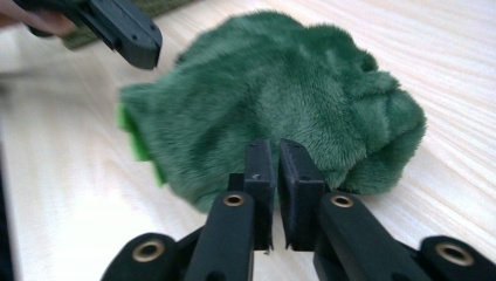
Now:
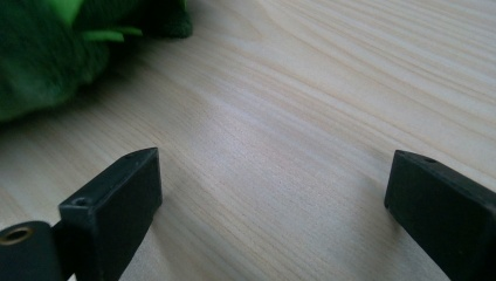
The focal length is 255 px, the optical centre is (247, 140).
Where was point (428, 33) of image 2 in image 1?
out of view
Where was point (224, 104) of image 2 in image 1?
[382, 216]
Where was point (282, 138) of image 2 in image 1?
hidden
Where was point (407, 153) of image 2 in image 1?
on the gripper
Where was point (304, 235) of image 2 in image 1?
out of view
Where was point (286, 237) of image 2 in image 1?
out of view
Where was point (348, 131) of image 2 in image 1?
out of view
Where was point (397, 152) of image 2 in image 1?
on the gripper
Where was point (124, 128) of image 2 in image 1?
hidden
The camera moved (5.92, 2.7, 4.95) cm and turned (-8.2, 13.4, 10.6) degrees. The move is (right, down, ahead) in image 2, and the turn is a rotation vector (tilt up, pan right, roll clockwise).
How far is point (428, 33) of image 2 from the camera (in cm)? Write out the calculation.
Match in image 1: out of view, so can't triangulate
Estimated depth ≈ 14.5 cm
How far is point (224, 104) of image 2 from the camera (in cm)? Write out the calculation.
Match in image 1: (382, 216)
Lens distortion: small
With the camera's turn undone = (382, 216) rotated by (8.2, -13.4, -10.6) degrees = (318, 155)
Shift in x = 318 - 224 = 94 px
Pixels from centre = 318 - 247 = 71 px
Depth = (focal length * move right - pixels from centre * move ahead) / shift = (255 * 5.92 - 71 * 4.95) / 94 = (1509.6 - 351.45) / 94 = 1158.15 / 94 = 12.3 cm
